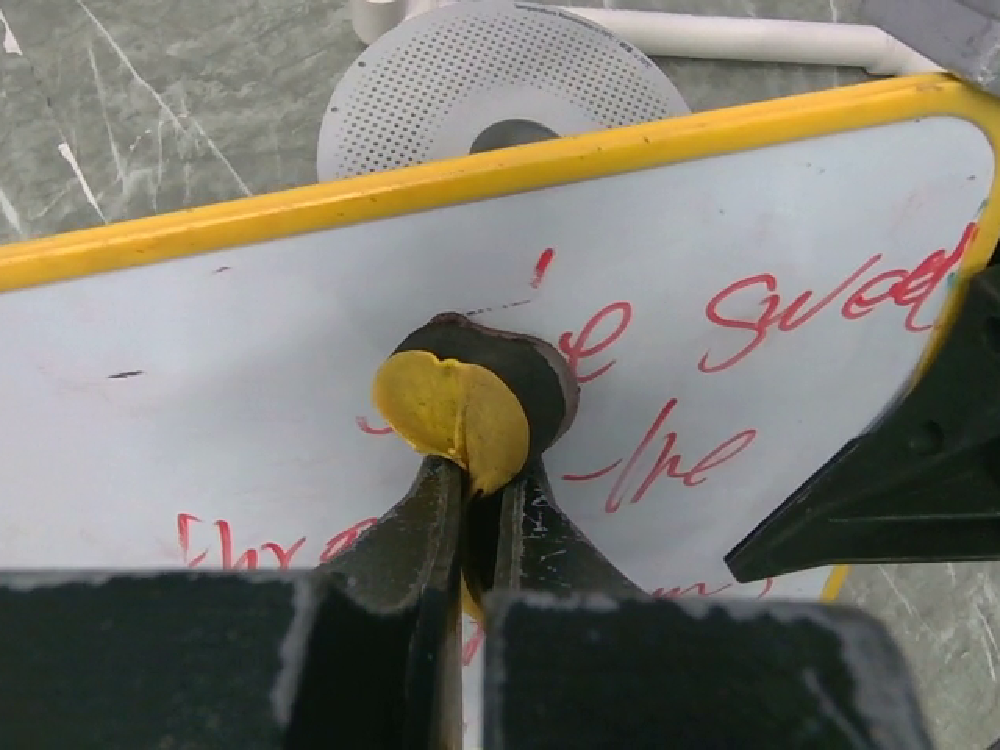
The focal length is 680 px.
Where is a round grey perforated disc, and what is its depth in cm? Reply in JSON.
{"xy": [491, 74], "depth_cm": 34.9}
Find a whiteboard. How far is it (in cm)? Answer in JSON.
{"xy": [124, 422], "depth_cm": 13.4}
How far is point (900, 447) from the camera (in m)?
0.17
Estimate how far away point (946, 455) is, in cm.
15.8
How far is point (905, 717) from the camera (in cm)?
3.1
